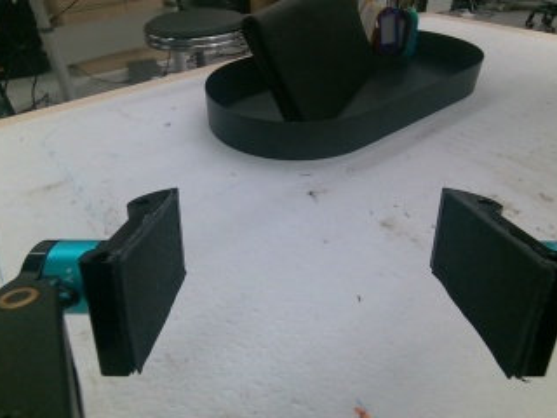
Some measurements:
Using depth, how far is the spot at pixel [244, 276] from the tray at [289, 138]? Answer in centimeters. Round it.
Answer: Somewhere around 11 cm.
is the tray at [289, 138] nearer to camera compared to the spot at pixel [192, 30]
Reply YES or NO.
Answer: YES
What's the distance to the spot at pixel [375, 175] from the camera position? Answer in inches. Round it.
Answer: I'd say 10 in.
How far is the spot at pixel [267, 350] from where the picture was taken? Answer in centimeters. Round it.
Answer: The spot at pixel [267, 350] sits about 15 cm away.
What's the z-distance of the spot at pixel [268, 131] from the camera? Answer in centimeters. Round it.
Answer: It's 26 cm away.
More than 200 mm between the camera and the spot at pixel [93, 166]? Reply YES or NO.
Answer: YES
